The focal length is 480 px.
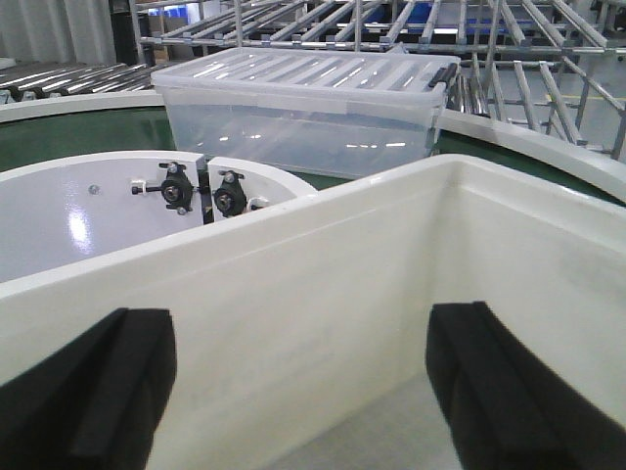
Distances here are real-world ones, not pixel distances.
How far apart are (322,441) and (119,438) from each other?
0.358 meters

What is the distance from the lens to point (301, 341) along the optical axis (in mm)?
358

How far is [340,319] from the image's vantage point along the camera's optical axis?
37.4 cm

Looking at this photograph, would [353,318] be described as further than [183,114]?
No

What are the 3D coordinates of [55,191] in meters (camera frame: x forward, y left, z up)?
(0.911, 0.461, 0.043)

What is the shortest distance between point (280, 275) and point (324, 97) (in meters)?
0.588

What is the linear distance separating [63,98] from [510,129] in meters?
1.214

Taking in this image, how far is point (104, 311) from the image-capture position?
26.6cm

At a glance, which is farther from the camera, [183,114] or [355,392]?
[183,114]

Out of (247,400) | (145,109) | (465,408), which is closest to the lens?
(465,408)

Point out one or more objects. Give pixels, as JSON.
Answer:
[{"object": "clear lidded bin", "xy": [304, 109]}]

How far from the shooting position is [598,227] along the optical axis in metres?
0.312

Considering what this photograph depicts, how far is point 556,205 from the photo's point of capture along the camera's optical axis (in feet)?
1.088

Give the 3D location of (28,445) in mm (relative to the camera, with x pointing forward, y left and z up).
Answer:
(74, 41, -35)

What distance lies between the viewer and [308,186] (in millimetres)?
798

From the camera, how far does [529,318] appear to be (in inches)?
14.42

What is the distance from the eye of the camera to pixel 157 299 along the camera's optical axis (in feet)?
0.920

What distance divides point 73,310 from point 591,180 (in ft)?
2.923
